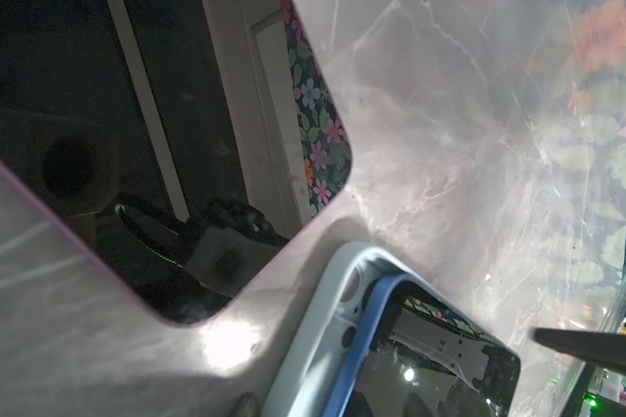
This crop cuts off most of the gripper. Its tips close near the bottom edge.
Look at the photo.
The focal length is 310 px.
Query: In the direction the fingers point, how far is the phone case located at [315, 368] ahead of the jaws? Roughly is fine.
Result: 13 millimeters.
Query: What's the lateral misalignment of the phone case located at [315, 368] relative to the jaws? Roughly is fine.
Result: Left 5 millimeters.
